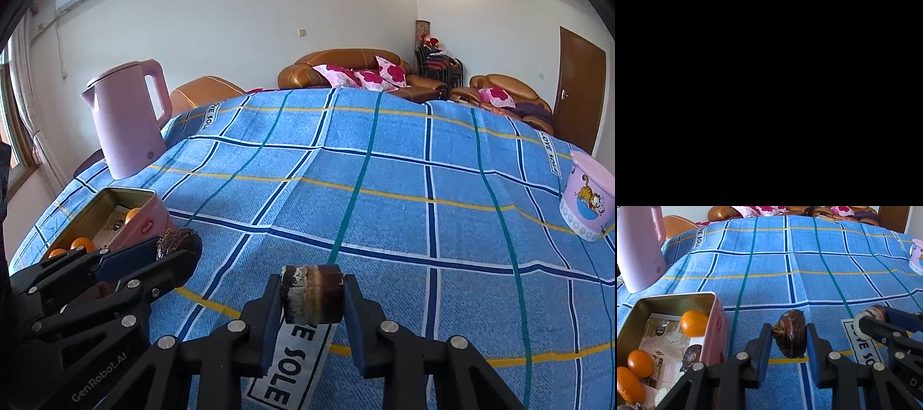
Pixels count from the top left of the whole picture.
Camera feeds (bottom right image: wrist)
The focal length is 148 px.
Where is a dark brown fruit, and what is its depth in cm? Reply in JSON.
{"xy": [791, 334], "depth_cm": 10.8}
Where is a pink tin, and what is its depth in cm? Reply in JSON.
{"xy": [715, 318], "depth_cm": 13.0}
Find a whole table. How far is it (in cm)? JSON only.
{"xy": [816, 275], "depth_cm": 25.9}
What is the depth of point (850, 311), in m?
0.194
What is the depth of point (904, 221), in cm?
277.7
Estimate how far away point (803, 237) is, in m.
0.342
